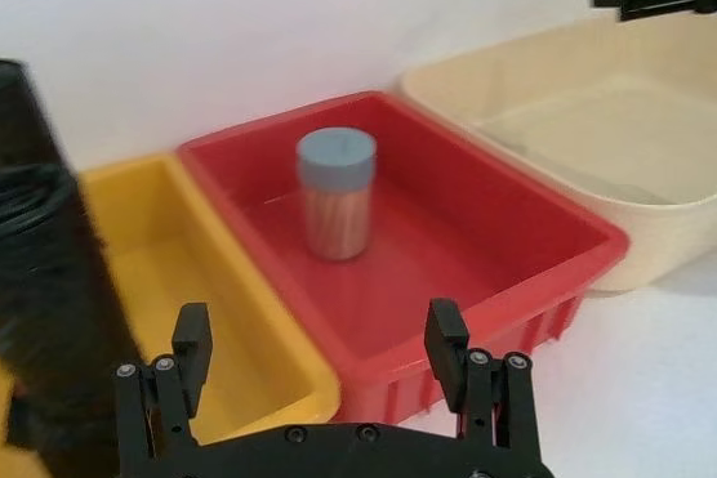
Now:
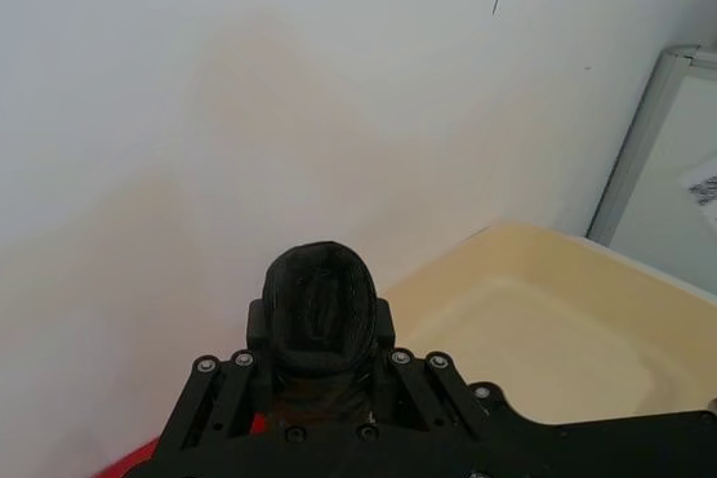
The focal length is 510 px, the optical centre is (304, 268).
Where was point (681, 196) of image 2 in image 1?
out of view
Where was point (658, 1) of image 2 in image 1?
out of view
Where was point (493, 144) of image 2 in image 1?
out of view
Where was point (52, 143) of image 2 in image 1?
out of view
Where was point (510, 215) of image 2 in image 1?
hidden
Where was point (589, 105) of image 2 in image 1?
out of view
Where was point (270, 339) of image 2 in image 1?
moved
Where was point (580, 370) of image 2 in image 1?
[693, 149]
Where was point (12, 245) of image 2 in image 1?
out of view
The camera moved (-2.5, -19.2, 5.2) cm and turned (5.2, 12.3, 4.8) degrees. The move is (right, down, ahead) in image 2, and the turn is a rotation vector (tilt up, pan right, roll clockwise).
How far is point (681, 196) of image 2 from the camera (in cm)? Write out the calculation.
Match in image 1: out of view, so can't triangulate
Depth by eye ≈ 74.6 cm
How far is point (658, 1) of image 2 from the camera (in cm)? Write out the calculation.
Match in image 1: out of view, so can't triangulate
Depth by eye ≈ 62.0 cm
